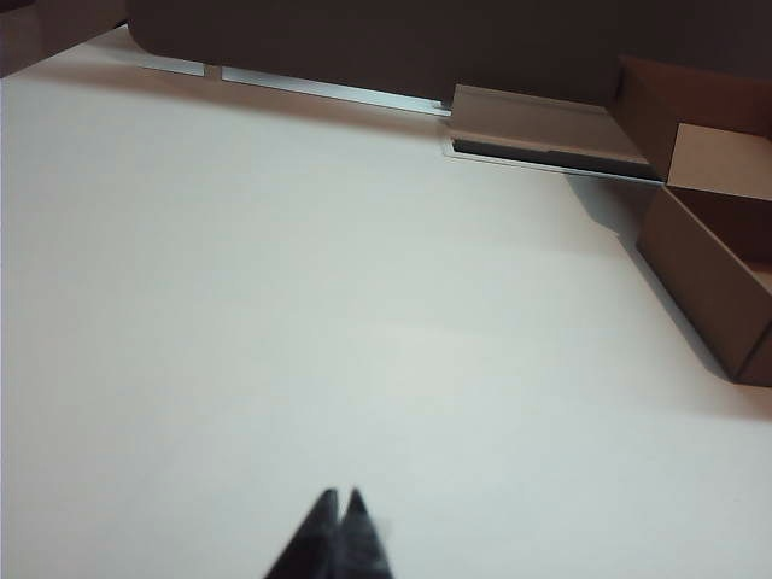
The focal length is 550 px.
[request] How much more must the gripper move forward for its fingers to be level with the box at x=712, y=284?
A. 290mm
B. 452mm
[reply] A
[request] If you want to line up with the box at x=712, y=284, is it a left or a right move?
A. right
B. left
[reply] A
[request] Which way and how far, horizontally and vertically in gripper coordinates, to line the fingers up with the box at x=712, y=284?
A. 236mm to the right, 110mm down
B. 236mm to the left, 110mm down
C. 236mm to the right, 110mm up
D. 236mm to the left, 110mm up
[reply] A
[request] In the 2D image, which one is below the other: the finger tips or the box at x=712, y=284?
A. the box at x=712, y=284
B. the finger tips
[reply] B
